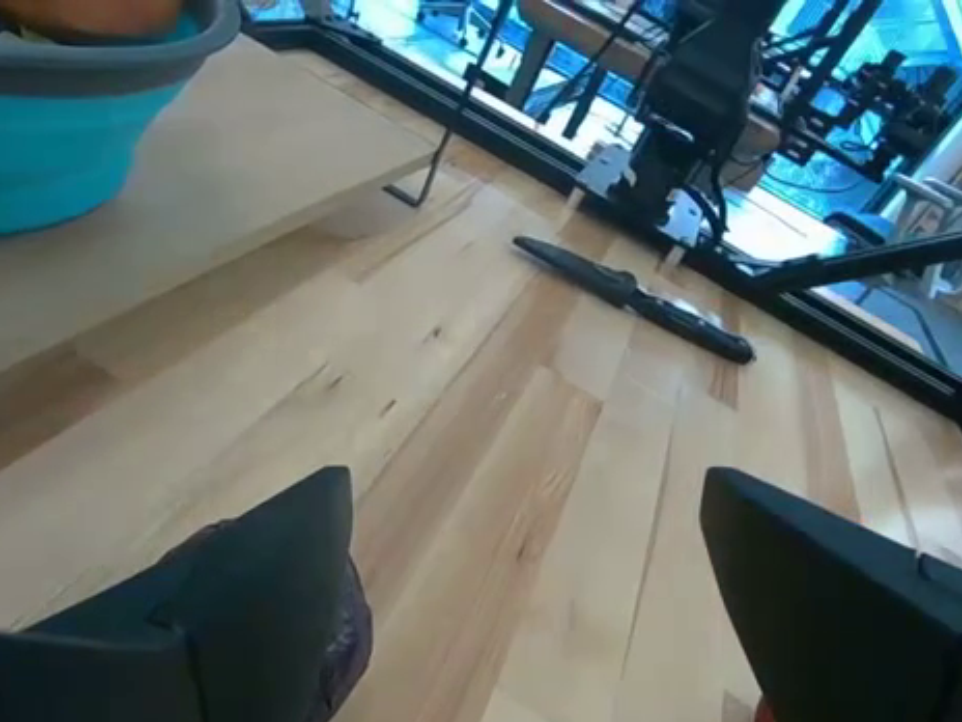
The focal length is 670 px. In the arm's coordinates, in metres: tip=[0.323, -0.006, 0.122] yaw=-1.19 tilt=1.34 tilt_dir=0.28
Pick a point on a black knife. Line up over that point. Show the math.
Black knife: pixel (606, 281)
Going straight down, the gripper lands: below the picture
Error right in the picture ≈ 0.135 m
Error up in the picture ≈ 0.377 m
Picture right, in the arm's axes = (cos(yaw), sin(yaw)) = (cos(-1.19), sin(-1.19)) = (0.372, -0.928)
Picture up, in the arm's axes = (-sin(yaw), cos(yaw)) = (0.928, 0.372)
Move = error right × picture right + error up × picture up = 0.135 × (0.372, -0.928) + 0.377 × (0.928, 0.372) = (0.400, 0.015) m
Target = tip + move = (0.323, -0.006) + (0.400, 0.015) = (0.723, 0.009) m
Length of the move = √(0.400² + 0.015²) = 0.400 m
Lined up to begin with (within 0.02 m)? 0.400 ≥ 0.02, so no
